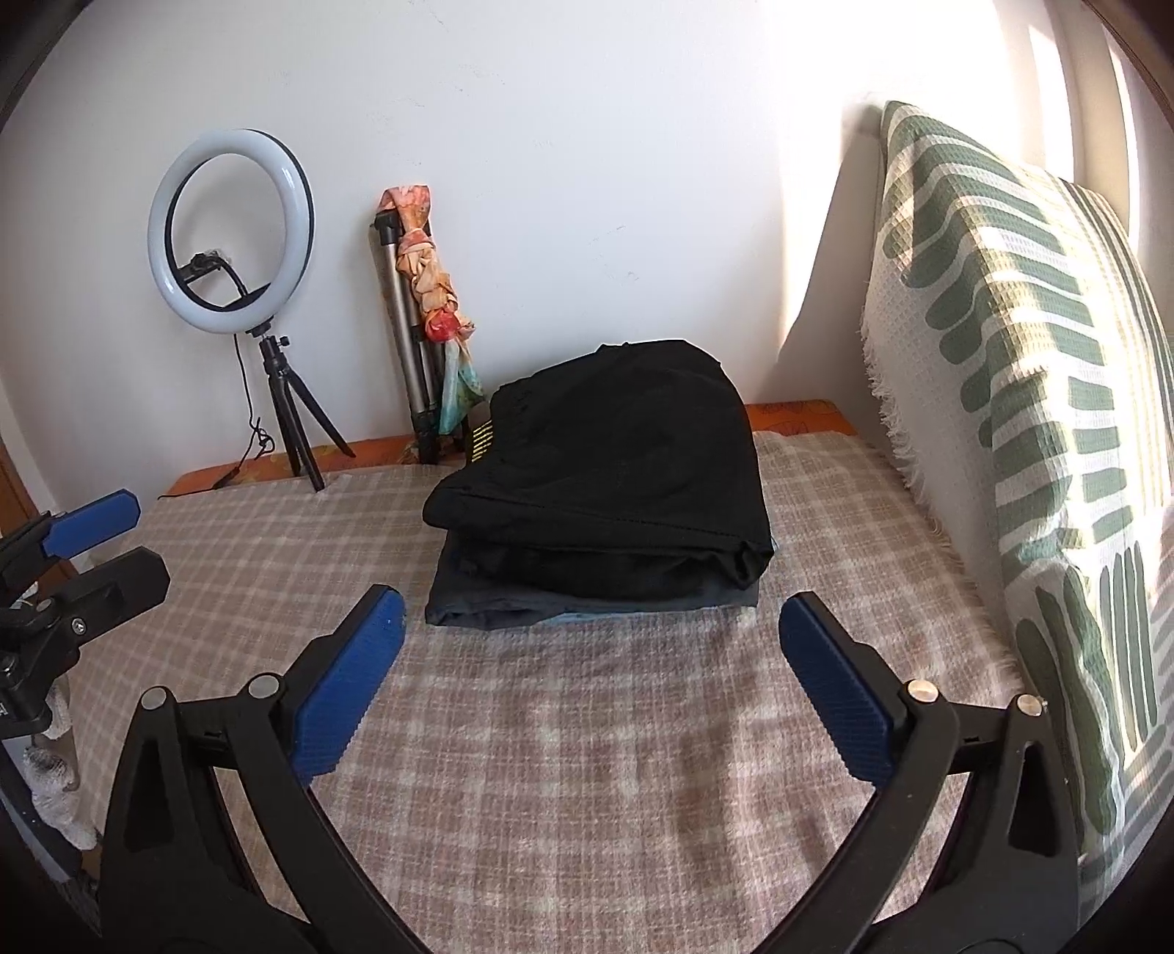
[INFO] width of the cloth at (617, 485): 24 cm
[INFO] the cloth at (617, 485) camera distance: 30 cm
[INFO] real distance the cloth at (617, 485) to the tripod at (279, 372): 45 cm
